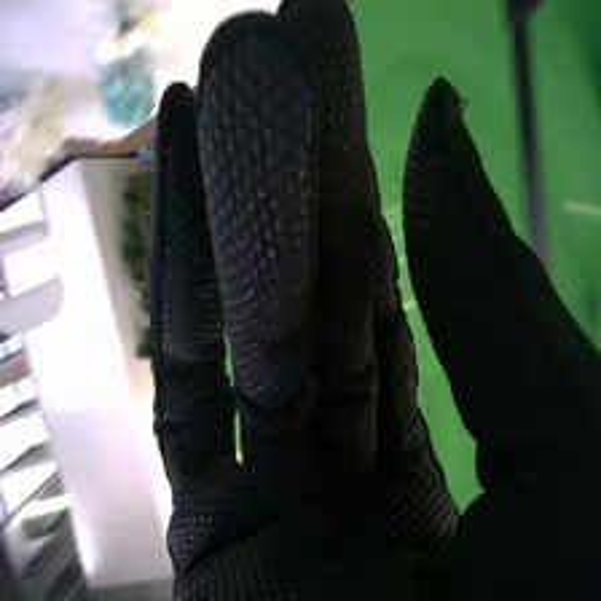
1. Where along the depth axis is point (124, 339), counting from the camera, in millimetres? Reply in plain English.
The range from the camera to point (124, 339) is 2751 mm.
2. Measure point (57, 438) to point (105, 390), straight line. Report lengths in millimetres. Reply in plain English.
The segment joining point (57, 438) and point (105, 390) has a length of 690 mm.
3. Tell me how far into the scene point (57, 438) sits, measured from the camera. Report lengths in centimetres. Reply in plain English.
Along the camera's viewing axis, point (57, 438) is 298.4 cm out.
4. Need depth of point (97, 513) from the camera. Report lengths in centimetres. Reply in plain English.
Measured from the camera, point (97, 513) is 301.7 cm away.
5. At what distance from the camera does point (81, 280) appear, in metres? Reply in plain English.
Point (81, 280) appears at a camera distance of 2.687 m.
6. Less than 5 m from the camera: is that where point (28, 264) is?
yes
